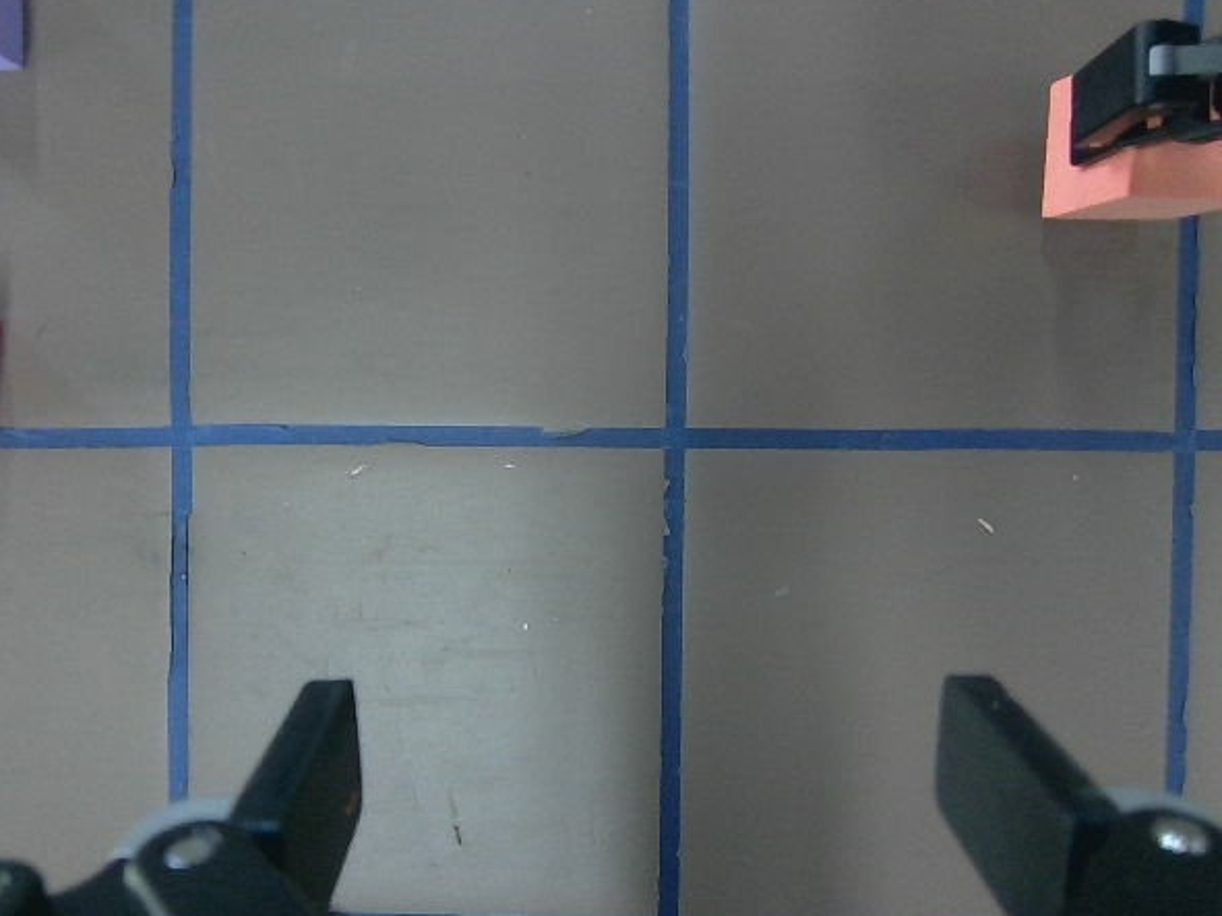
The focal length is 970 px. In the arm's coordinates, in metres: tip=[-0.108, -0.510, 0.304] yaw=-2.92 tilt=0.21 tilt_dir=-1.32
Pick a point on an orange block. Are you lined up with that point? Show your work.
Orange block: pixel (1161, 180)
Where the gripper would land: (621, 551)
Offset right in the image ≈ 0.216 m
Offset up in the image ≈ 0.152 m
Image right, in the arm's axes = (cos(yaw), sin(yaw)) = (cos(-2.92), sin(-2.92)) = (-0.976, -0.220)
Image up, in the arm's axes = (-sin(yaw), cos(yaw)) = (0.220, -0.976)
Move = offset right × image right + offset up × image up = 0.216 × (-0.976, -0.220) + 0.152 × (0.220, -0.976) = (-0.177, -0.196) m
Target = tip + move = (-0.108, -0.510) + (-0.177, -0.196) = (-0.285, -0.706) m
Length of the move = √((-0.177)² + (-0.196)²) = 0.264 m
Lined up (within 0.02 m)? 0.264 ≥ 0.02, so no
